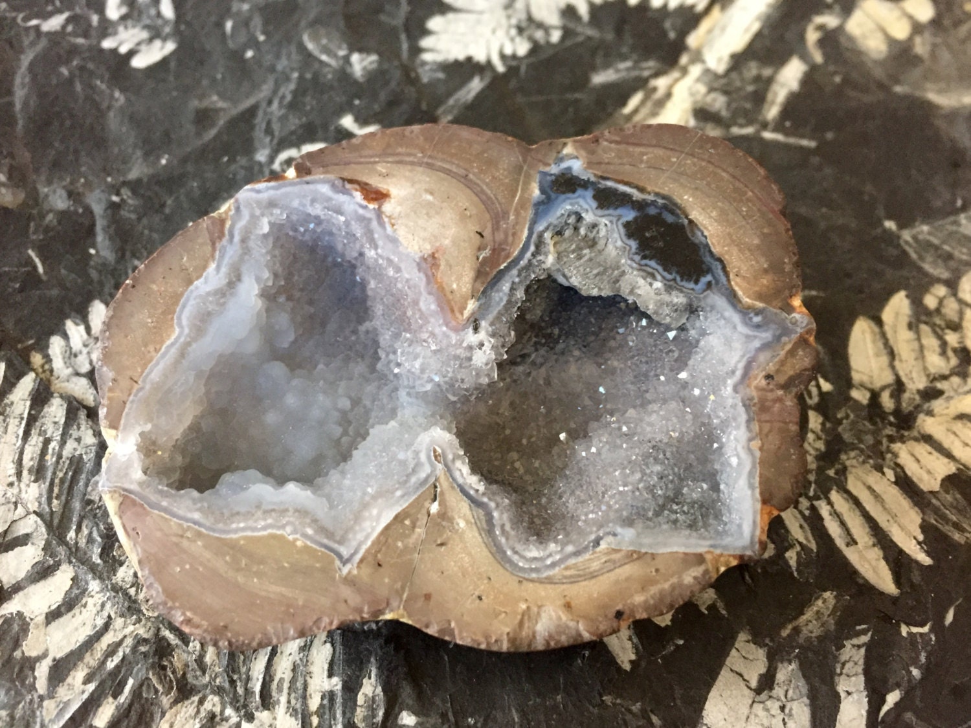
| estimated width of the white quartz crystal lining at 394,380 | 0.069m |
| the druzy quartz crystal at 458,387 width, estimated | 0.080m |
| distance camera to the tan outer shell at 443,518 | 0.103m |
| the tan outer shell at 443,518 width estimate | 0.083m |
